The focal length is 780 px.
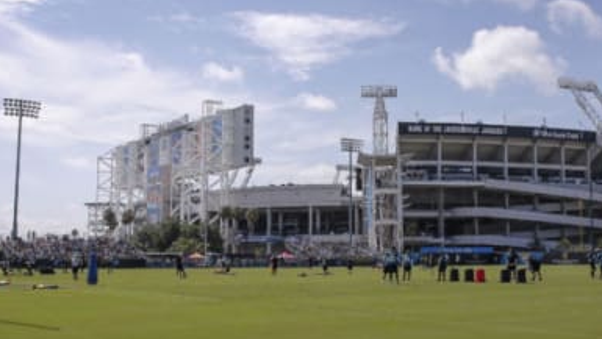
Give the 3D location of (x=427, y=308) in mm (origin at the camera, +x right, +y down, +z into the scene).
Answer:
(4222, 4636, 25830)

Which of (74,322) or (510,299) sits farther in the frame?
(510,299)

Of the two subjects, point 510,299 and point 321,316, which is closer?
point 321,316

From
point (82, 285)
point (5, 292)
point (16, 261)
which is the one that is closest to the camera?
point (5, 292)

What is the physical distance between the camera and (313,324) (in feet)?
68.9

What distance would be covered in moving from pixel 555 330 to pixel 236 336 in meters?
7.56

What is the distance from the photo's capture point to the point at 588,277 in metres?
51.0

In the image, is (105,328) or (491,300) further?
(491,300)

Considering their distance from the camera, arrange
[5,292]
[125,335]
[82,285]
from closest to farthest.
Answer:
[125,335]
[5,292]
[82,285]

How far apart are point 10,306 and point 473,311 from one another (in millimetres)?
15955

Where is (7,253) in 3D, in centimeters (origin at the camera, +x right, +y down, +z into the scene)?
(-2816, 812, 7630)

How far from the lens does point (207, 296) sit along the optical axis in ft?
111

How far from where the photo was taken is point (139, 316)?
23.9 metres

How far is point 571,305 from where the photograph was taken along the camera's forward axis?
85.8ft

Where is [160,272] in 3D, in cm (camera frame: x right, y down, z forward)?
(-1265, 933, 7113)

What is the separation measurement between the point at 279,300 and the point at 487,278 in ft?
80.7

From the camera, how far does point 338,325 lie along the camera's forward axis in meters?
20.5

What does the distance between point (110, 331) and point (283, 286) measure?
906 inches

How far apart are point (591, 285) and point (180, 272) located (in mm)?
29636

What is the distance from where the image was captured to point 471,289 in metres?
37.2

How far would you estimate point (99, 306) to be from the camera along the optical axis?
1096 inches

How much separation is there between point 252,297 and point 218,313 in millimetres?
7658

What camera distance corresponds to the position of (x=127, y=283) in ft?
154
